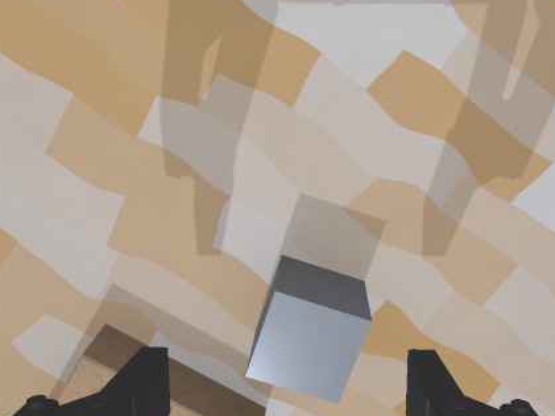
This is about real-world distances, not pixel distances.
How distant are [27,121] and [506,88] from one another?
17.0 cm

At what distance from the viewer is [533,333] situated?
221 mm

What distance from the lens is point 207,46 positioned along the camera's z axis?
20.0 cm

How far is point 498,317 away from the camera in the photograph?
0.22 meters

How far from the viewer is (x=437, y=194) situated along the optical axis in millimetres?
208

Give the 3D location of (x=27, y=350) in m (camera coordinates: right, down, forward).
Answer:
(-0.101, 0.058, 0.238)

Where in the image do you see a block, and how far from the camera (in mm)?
(310, 331), 190 mm

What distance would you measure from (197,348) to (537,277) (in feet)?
0.45

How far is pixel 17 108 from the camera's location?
0.21 metres

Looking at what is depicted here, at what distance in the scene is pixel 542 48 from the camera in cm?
19.1

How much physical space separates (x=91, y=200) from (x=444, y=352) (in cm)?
15.0

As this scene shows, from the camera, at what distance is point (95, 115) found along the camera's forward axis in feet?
0.69

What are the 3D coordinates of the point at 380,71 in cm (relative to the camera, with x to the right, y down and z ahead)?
(3.6, -4.7, 19.8)

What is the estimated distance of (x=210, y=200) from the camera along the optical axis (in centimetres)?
21.5
